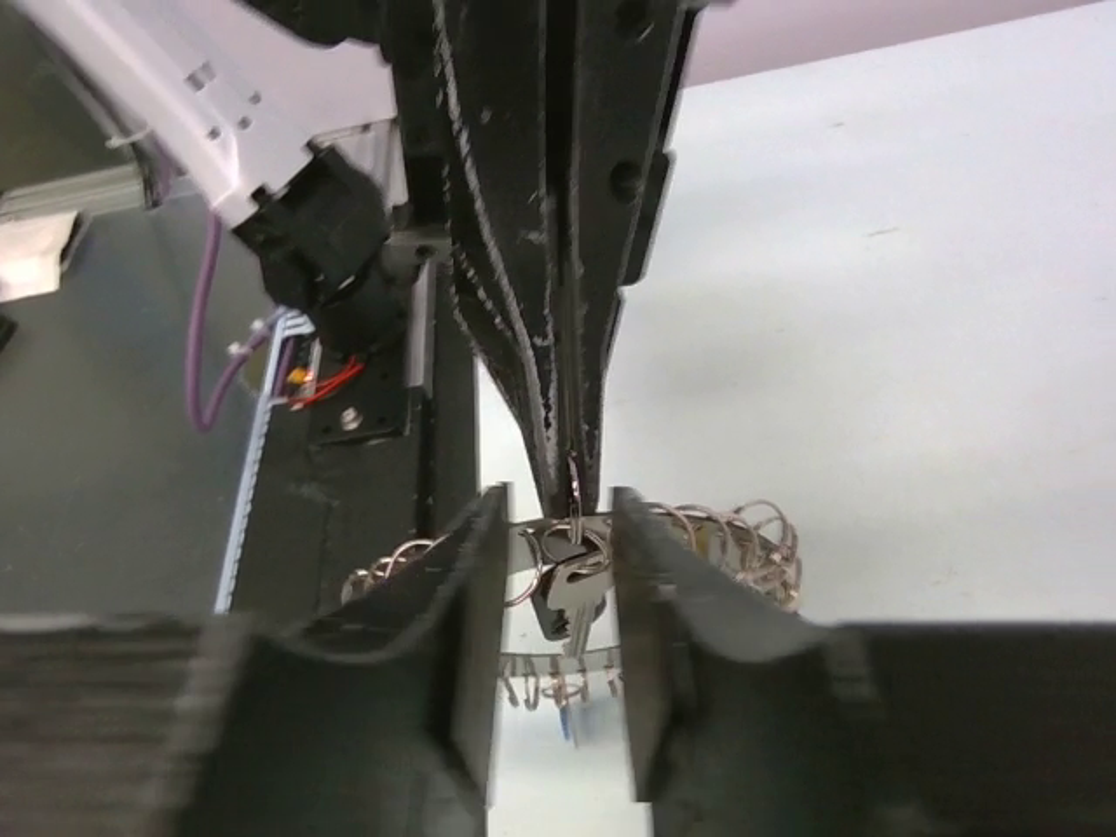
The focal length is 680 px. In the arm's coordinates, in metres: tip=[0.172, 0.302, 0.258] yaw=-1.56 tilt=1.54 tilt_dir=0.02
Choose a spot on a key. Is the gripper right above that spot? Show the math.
Key: pixel (579, 585)
Where the gripper would land: (581, 566)
Offset right in the image ~ -0.002 m
Offset up in the image ~ -0.002 m
Image right, in the arm's axes = (cos(yaw), sin(yaw)) = (cos(-1.56), sin(-1.56)) = (0.011, -1.000)
Image up, in the arm's axes = (-sin(yaw), cos(yaw)) = (1.000, 0.011)
Move = offset right * image right + offset up * image up = -0.002 * (0.011, -1.000) + (-0.002) * (1.000, 0.011) = (-0.002, 0.002) m
New position = tip + move = (0.172, 0.302) + (-0.002, 0.002) = (0.170, 0.304) m
Distance to move = sqrt((-0.002)**2 + 0.002**2) = 0.003 m
Lined up (within 0.02 m)? 0.003 < 0.02, so yes
